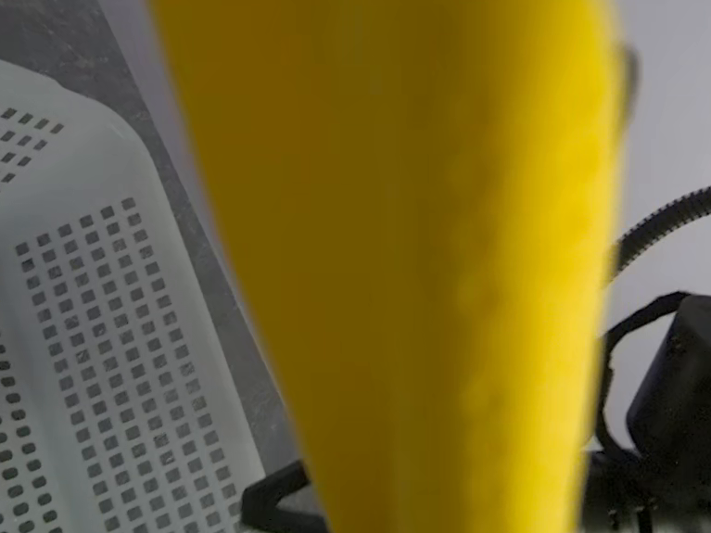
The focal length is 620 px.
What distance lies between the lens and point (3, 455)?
0.382m

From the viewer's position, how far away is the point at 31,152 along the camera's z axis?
38.7cm

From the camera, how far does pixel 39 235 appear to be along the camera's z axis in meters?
0.426

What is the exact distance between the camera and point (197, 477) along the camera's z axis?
0.397m

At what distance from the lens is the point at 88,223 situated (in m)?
0.420

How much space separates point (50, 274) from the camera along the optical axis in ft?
1.391

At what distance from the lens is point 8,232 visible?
0.425 metres

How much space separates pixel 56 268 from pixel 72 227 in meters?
0.026

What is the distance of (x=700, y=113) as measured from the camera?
0.589 meters

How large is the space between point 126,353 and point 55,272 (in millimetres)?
67

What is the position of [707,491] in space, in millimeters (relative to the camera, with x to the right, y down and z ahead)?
(143, 85, 237)

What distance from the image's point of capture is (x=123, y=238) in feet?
1.355

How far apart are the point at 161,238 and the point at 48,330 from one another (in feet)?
0.291

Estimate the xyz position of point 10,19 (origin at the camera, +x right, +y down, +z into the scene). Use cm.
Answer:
(-26.4, -18.2, 52.8)

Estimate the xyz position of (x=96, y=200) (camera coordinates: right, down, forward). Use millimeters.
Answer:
(-157, -39, 416)
